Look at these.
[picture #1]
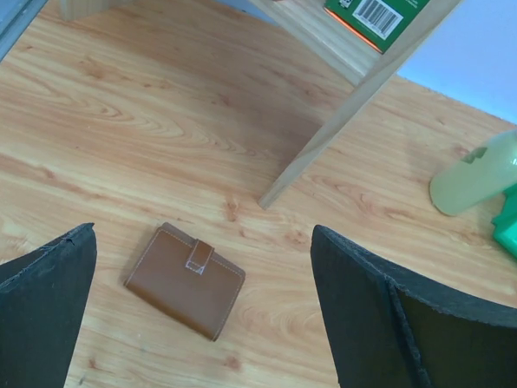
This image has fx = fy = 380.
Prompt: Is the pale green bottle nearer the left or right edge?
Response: right

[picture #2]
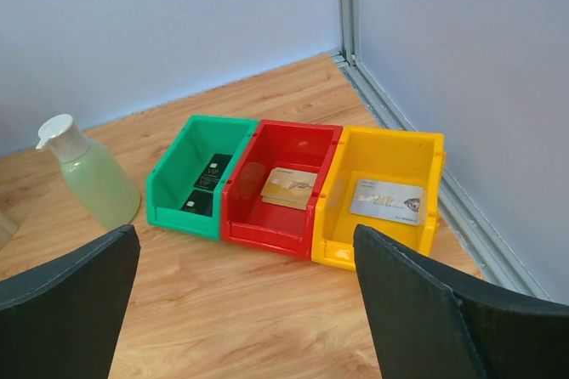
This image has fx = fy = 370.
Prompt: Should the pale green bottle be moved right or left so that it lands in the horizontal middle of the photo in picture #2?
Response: right

